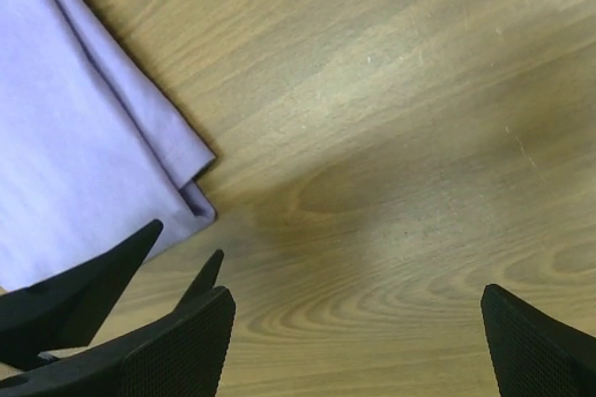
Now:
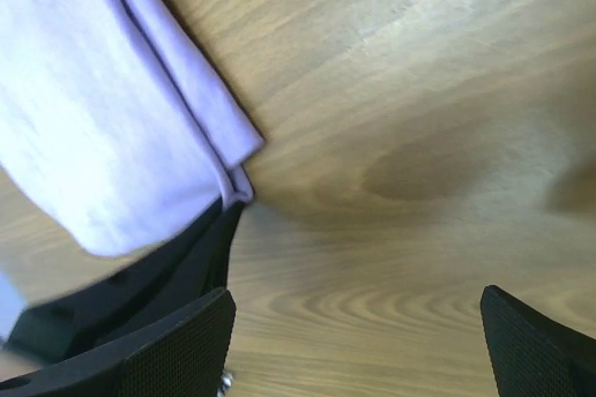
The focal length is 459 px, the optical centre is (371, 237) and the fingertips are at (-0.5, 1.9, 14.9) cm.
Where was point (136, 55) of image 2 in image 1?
[96, 94]
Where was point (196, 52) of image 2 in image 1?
[153, 87]
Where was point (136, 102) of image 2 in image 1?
[93, 135]
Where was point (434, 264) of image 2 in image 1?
[362, 265]
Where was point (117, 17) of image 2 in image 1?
[78, 61]
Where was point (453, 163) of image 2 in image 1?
[368, 177]
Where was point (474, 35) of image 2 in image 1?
[375, 80]
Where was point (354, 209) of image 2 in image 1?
[291, 227]
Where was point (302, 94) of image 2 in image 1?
[244, 133]
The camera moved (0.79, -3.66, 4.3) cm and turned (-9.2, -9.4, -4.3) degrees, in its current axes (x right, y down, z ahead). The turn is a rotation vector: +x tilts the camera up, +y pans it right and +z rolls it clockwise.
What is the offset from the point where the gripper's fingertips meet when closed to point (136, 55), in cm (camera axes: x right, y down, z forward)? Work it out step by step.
Same point in image 1: (96, 94)
Lens distortion: small
Corrected for the turn = (96, 94) rotated by (9.2, 9.4, 4.3) degrees = (189, 6)
Parallax in x = 189 - 136 = 53 px
Pixels from centre = 189 - 371 = -182 px
Depth = (focal length * move right - pixels from centre * move ahead) / parallax = (459 * 0.79 - (-182) * 4.3) / 53 = (362.61 - (-782.6)) / 53 = 1145.21 / 53 = 21.6 cm
Right of the camera ≈ -11.2 cm
Down from the camera ≈ -8.7 cm
Offset = (right, down, depth) - fingertips = (-11.2, -8.7, 21.6) - (-0.5, 1.9, 14.9) = (-10.7, -10.6, 6.7) cm
Between the fingers? no
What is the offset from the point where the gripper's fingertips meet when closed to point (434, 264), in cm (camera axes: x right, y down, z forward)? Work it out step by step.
Same point in image 1: (362, 265)
Lens distortion: small
Corrected for the turn = (362, 265) rotated by (9.2, 9.4, 4.3) degrees = (439, 193)
Parallax in y = 193 - 264 = -71 px
Pixels from centre = 193 - 237 = -44 px
Depth = (focal length * move down - pixels from centre * move ahead) / parallax = (459 * (-3.66) - (-44) * 4.3) / (-71) = (-1679.94 - (-189.2)) / (-71) = -1490.74 / (-71) = 21.0 cm
Right of the camera = (x - centre x) * depth / focal length = (434 - 371) * 21.0 / 459 = 2.9 cm
Down from the camera = (y - centre y) * depth / focal length = (264 - 237) * 21.0 / 459 = 1.2 cm
Offset = (right, down, depth) - fingertips = (2.9, 1.2, 21.0) - (-0.5, 1.9, 14.9) = (3.4, -0.7, 6.1) cm
Between the fingers? no
